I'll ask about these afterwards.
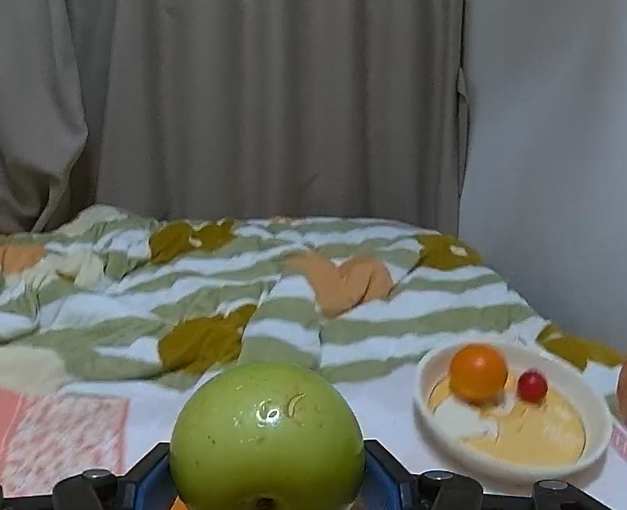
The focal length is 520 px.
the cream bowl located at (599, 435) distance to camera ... 41.2 centimeters.
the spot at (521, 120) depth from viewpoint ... 126.2 centimeters.
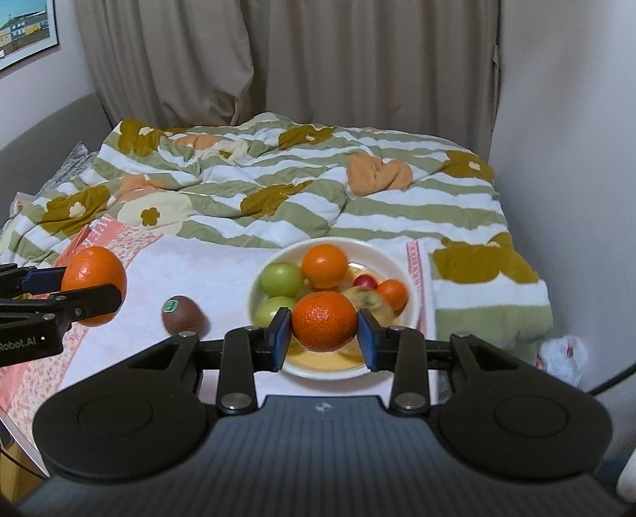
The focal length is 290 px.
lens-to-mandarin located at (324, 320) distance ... 13.0 centimeters.
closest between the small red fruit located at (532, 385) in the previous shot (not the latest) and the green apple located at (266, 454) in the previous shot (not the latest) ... The green apple.
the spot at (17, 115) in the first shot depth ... 115.3 centimeters.
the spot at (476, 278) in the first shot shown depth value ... 114.7 centimeters.
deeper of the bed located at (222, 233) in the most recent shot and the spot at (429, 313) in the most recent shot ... The bed located at (222, 233) in the most recent shot.
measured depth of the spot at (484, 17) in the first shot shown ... 133.7 centimeters.
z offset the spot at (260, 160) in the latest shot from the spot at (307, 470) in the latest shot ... 103.1 centimeters.
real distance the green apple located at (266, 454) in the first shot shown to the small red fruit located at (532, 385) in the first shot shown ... 43.8 centimeters.
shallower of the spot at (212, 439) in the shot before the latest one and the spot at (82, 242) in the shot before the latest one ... The spot at (212, 439) in the shot before the latest one.
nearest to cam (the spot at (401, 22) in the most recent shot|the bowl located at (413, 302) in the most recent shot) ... The bowl located at (413, 302) in the most recent shot.
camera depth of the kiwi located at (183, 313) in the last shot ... 31.3 centimeters.
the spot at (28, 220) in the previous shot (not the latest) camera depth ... 131.4 centimeters.
